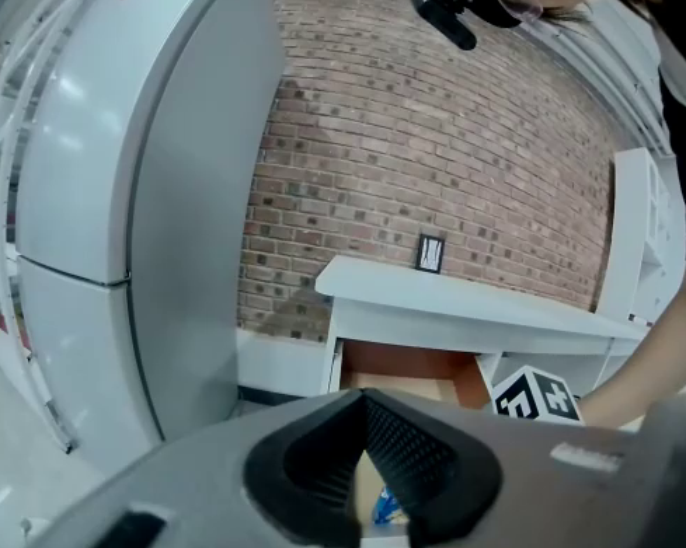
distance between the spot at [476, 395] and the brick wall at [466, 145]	0.964 m
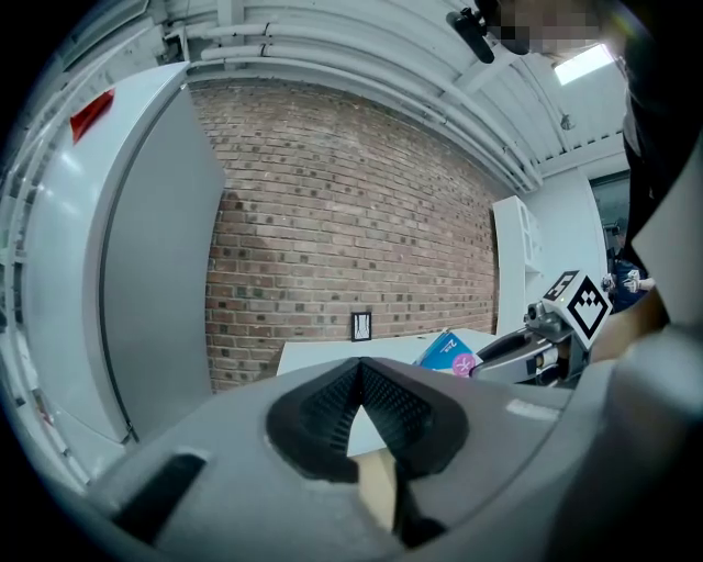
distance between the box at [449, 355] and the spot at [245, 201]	0.944 m
